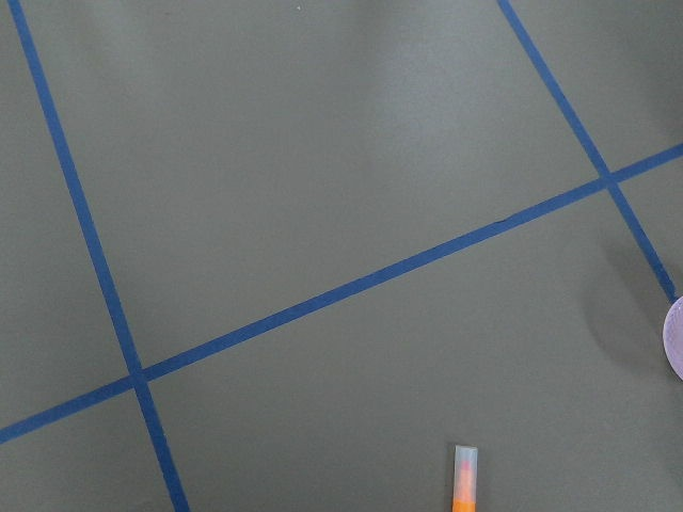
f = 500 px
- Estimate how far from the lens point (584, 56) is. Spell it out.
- Four hundred thirty millimetres.
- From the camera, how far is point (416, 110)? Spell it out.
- Four hundred seventeen millimetres.
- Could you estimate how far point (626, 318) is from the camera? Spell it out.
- Three hundred eighty-three millimetres.
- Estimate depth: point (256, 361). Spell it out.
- Three hundred seventy-three millimetres.
